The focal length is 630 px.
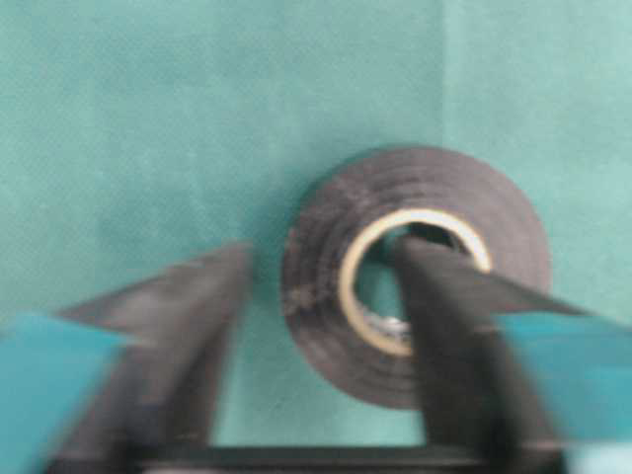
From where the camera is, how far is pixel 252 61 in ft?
0.530

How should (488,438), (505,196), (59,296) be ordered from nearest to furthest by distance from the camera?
(488,438) → (505,196) → (59,296)

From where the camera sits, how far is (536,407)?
64mm

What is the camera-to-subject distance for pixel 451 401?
9.5 centimetres

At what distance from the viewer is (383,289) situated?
140 mm

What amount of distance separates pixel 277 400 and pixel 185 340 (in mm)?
89

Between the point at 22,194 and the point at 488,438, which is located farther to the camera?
the point at 22,194

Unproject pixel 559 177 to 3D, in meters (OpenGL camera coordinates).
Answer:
(0.068, 0.015, -0.168)

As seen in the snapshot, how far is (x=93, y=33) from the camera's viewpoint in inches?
6.29

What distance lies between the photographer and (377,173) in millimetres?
149

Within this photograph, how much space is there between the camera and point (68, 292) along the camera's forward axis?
6.77 inches

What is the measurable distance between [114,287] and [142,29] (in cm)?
6.9

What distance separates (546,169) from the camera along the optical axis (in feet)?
0.550

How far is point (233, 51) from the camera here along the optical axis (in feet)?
0.529

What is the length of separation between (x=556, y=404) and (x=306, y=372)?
11.8 cm

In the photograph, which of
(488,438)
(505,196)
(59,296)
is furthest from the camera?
(59,296)

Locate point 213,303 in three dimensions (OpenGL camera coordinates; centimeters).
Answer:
(-1.7, -1.3, -11.4)

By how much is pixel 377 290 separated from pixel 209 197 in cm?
5.3

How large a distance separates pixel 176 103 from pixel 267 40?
0.028 meters

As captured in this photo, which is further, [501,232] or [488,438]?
[501,232]

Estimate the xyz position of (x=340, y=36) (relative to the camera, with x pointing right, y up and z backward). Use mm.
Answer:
(9, 50, -161)

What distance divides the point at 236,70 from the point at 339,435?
106 millimetres

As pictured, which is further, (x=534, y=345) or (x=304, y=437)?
(x=304, y=437)
